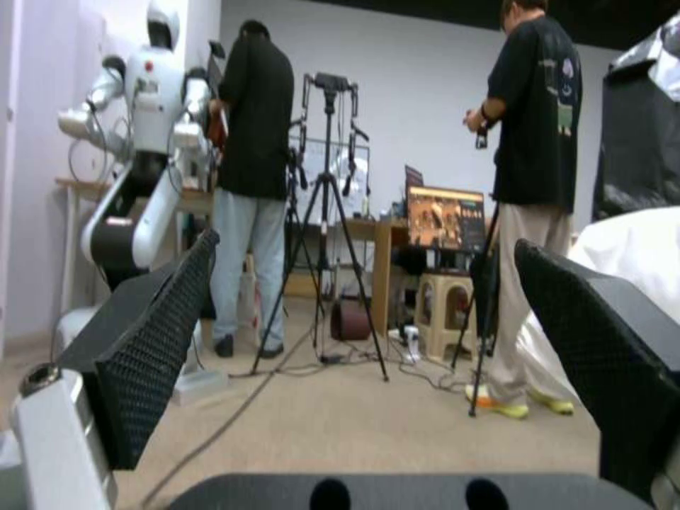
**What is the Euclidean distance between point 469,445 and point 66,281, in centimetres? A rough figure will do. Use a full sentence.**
The distance from point 469,445 to point 66,281 is 247 cm.

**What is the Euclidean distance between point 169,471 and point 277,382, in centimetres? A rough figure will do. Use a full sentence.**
The distance from point 169,471 to point 277,382 is 76 cm.

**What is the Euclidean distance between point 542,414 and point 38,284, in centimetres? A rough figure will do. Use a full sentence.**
The distance from point 542,414 to point 38,284 is 296 cm.

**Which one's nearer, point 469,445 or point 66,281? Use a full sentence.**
Comparing point 469,445 with point 66,281, the nearer to the camera is point 469,445.

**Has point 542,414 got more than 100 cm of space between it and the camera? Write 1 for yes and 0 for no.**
1

